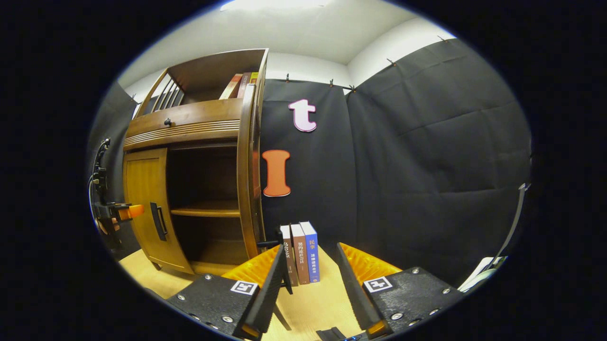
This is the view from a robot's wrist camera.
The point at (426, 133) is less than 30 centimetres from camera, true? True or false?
false
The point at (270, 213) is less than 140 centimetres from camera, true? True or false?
true
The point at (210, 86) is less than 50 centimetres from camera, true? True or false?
false
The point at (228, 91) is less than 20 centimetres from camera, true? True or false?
false
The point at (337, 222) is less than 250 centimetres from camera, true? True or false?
true
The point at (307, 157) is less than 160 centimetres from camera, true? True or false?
true
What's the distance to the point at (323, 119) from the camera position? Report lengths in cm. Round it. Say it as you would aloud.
one hundred twelve centimetres
